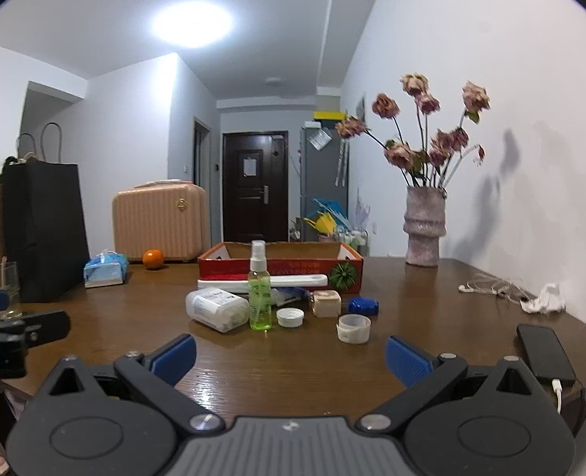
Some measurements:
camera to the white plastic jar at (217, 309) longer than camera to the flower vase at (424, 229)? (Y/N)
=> N.
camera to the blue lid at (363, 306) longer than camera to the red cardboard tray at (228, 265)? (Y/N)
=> N.
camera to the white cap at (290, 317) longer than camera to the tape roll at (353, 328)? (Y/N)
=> Y.
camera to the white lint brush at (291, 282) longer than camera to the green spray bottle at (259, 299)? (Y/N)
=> Y.
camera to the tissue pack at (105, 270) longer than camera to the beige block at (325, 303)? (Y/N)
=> Y.
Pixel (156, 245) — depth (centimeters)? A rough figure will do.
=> 82
